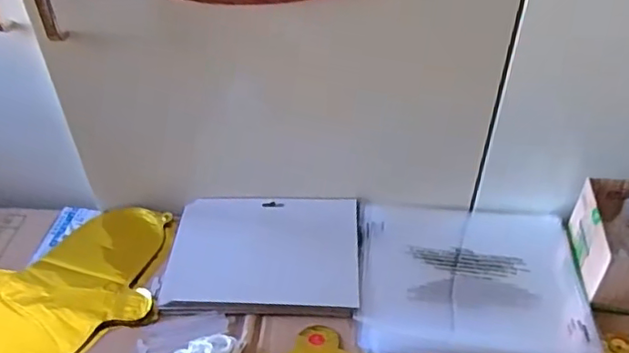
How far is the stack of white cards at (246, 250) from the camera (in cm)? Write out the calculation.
Edge pixels: (166, 262), (360, 266)
Actual size ~ 21.3 cm
Size in pixels = sqrt((360 - 166)**2 + (266 - 262)**2) = 194 px
Focal length ~ 580 px
Distance from the camera = focal length * actual size / size in pixels = 580 * 21.3 / 194 = 63.7 cm
